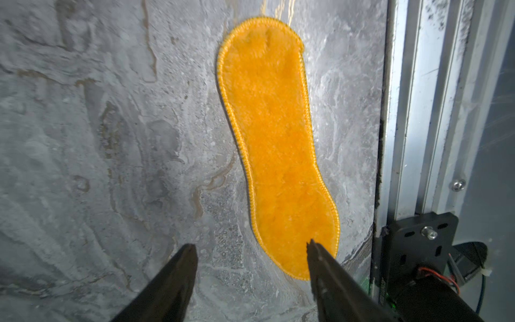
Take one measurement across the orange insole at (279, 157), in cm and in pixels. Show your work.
Actual size ≈ 23.6 cm
Edges: (251, 18), (305, 279)
Size in the image = √((305 - 251)² + (279 - 18)²) = 267 px
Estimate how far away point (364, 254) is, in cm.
20.8
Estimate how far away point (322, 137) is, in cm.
15.0
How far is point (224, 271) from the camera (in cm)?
19.3
